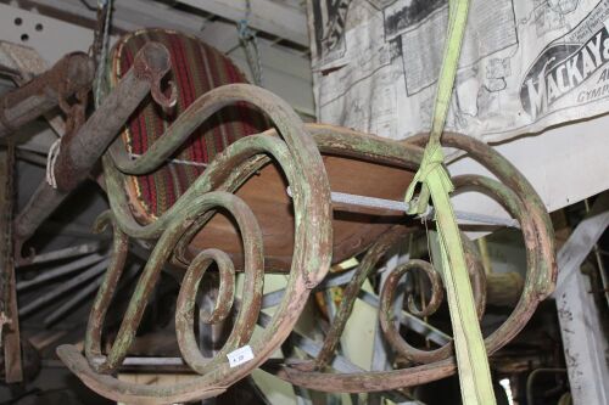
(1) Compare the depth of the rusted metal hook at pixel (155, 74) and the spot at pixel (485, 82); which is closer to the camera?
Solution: rusted metal hook at pixel (155, 74)
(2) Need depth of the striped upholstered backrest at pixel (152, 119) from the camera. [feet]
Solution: 8.1
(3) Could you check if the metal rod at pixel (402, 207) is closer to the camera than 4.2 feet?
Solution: no
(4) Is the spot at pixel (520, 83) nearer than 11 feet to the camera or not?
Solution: yes
